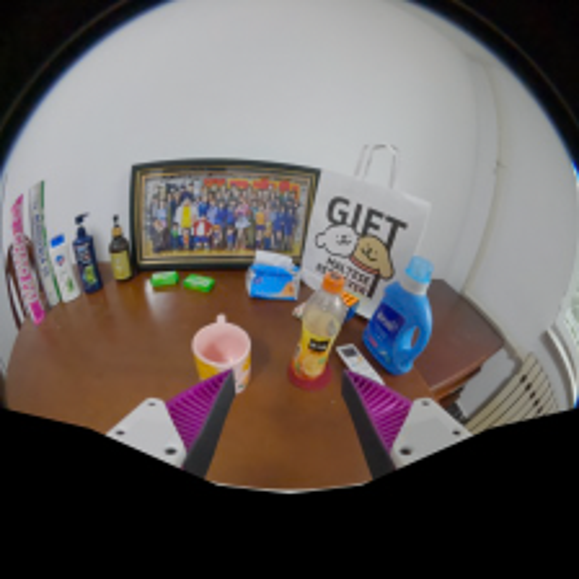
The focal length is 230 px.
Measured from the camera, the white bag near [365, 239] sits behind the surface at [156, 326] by 8.3cm.
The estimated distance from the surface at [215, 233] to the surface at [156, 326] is 34.8cm.
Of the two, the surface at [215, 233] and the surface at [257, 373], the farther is the surface at [215, 233].
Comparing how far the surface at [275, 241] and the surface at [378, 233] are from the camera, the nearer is the surface at [378, 233].
